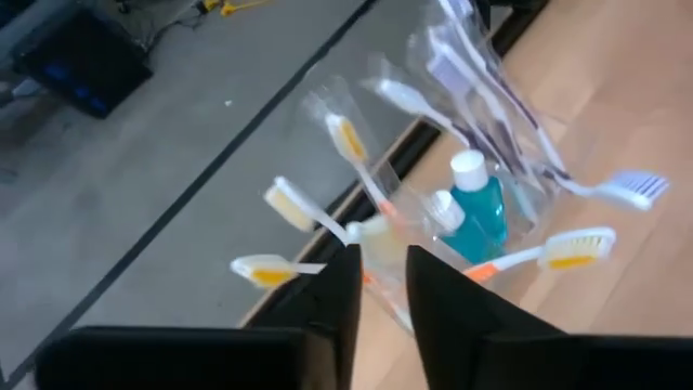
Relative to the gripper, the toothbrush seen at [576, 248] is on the right.
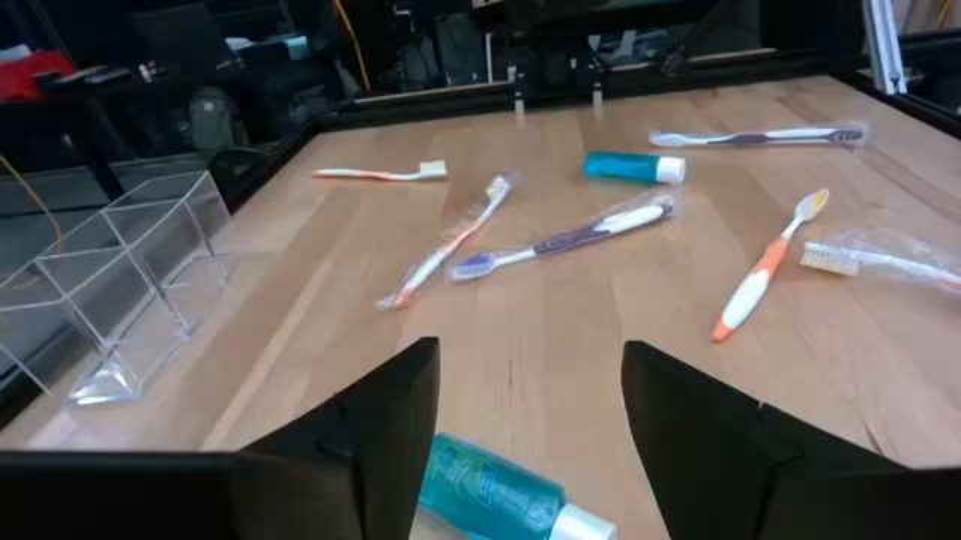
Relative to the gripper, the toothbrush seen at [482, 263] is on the left.
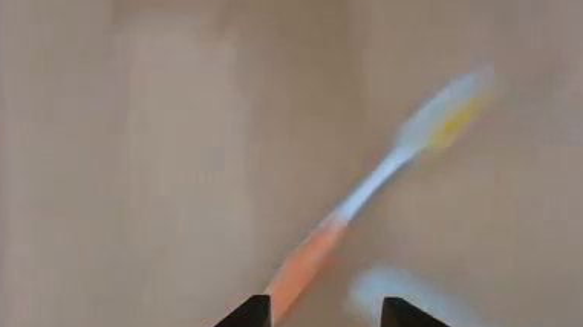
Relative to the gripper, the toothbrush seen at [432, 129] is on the right.
